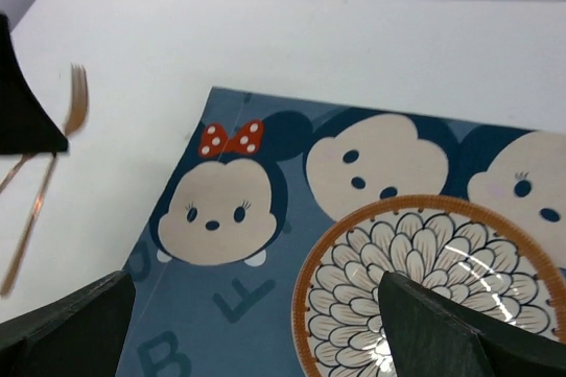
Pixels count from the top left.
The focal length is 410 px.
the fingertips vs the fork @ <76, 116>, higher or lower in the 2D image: lower
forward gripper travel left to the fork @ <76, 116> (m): 0.227
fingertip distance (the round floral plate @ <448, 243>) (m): 0.263
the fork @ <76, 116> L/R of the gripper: left
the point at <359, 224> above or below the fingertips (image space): above
